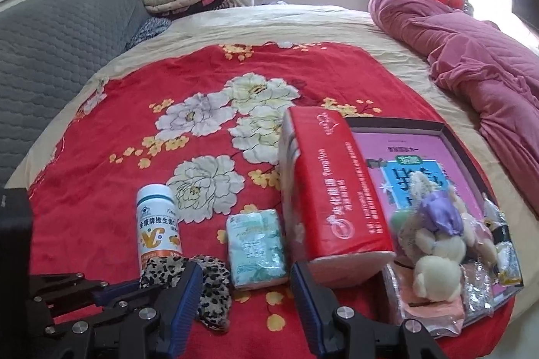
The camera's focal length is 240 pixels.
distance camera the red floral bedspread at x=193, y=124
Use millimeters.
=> 402 millimeters
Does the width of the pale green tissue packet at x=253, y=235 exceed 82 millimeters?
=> No
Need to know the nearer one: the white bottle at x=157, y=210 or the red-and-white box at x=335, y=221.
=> The red-and-white box
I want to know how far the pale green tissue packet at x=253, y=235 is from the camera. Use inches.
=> 9 inches
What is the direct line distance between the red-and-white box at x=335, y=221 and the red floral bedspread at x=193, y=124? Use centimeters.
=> 33 centimeters
